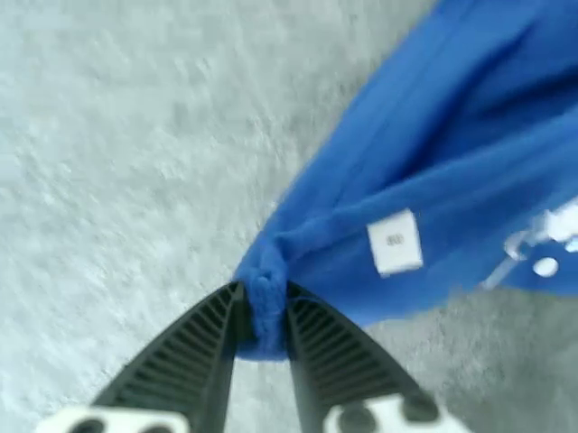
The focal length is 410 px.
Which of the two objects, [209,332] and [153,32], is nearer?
[209,332]

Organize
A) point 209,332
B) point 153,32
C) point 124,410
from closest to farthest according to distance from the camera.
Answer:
1. point 124,410
2. point 209,332
3. point 153,32

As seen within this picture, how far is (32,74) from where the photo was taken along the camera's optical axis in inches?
8.46

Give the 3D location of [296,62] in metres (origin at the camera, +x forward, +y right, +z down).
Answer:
(0.207, 0.008, -0.076)

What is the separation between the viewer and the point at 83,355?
23.7cm

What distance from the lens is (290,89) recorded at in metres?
0.211

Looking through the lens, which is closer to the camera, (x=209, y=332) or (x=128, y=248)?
(x=209, y=332)

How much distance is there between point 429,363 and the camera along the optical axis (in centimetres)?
24.3

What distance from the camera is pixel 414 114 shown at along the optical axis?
0.164 meters

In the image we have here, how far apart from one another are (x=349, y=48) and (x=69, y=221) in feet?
0.576

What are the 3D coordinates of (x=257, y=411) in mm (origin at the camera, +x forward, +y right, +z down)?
(247, -14, 119)

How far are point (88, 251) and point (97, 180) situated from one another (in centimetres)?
4.0

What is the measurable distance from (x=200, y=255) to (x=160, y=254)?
2.3cm

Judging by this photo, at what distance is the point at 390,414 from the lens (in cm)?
7.2

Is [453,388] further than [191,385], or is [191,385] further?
[453,388]

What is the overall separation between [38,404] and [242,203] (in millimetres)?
168

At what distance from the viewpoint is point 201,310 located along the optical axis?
11.5 centimetres

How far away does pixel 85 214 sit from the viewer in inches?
9.05

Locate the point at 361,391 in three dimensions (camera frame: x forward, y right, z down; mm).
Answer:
(83, 16, 36)

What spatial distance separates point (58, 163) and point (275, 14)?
0.140m

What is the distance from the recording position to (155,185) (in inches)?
8.97

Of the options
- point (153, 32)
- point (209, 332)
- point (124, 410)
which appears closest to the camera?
point (124, 410)

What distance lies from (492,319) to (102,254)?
0.735 feet
